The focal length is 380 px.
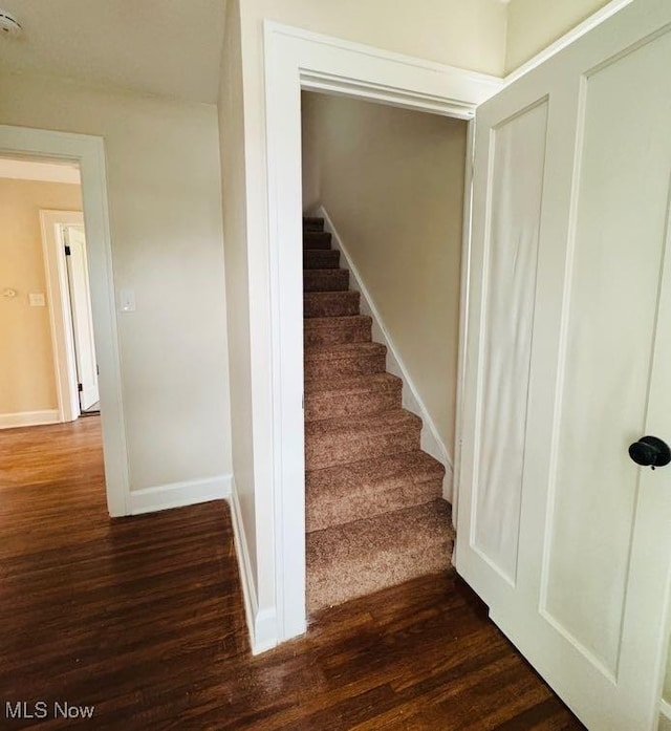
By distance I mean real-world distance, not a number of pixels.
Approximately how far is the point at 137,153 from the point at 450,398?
7.16 feet

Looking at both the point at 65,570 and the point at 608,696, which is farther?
the point at 65,570

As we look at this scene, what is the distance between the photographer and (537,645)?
1.34 meters

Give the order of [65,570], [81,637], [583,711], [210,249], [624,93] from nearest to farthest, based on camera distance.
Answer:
[624,93] → [583,711] → [81,637] → [65,570] → [210,249]

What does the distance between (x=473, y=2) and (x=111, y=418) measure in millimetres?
2594

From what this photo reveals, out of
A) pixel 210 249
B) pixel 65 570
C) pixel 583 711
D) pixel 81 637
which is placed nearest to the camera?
pixel 583 711

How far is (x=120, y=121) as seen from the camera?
6.70 feet

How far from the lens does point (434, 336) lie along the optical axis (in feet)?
7.04

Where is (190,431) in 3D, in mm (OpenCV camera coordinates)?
(-924, 420, 2408)

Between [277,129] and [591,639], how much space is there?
184 cm

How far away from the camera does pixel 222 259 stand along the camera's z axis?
7.64 feet

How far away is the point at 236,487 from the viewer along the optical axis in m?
2.29

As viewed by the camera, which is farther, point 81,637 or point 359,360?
point 359,360

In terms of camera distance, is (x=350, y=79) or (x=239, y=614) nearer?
(x=350, y=79)

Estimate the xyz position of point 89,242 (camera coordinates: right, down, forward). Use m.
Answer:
(-1.33, -0.66, 2.05)

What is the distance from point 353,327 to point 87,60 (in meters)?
2.00

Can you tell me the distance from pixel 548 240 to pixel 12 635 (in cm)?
244

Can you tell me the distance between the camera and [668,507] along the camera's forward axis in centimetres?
92

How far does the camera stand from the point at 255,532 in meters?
1.42

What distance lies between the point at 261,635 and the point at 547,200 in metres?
1.82

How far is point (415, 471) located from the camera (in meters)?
2.07

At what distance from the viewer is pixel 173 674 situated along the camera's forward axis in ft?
4.35

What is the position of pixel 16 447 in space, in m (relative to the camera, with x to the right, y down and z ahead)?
(-2.80, 0.72, 3.32)
